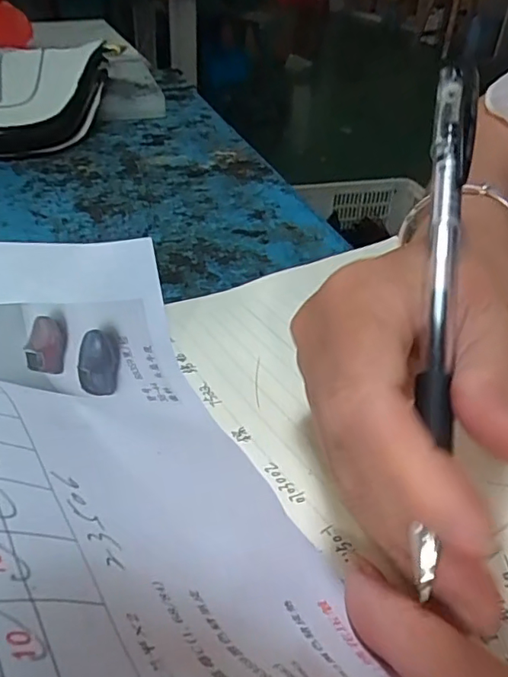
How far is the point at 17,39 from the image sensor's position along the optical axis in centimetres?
78.7

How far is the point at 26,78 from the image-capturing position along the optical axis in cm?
52.7

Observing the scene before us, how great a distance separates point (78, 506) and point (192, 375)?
4.53 inches

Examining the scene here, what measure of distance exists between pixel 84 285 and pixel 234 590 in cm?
14.8

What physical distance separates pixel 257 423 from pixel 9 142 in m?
0.371

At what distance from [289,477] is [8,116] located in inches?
16.33

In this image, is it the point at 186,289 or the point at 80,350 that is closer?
the point at 80,350

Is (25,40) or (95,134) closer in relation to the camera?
(95,134)

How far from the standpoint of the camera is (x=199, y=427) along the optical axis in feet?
0.661

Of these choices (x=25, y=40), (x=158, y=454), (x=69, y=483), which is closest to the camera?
(x=69, y=483)

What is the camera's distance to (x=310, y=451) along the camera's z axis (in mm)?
202

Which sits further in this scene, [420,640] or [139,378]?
[139,378]

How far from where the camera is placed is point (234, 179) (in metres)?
0.437

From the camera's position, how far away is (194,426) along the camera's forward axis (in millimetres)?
200

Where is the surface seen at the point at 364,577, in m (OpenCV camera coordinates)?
(0.029, 0.064, 0.145)

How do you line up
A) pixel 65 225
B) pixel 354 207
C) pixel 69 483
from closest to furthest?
pixel 69 483 < pixel 65 225 < pixel 354 207

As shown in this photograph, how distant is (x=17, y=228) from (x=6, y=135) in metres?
0.144

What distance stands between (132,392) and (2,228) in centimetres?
21.1

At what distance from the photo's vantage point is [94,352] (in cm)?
21.5

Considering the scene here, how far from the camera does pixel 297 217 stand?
1.260 ft

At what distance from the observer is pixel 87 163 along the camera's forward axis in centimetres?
44.8

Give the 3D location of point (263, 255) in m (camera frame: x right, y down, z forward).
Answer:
(0.006, -0.052, 0.338)

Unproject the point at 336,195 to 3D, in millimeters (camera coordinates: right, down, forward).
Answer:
(246, -428, 1631)
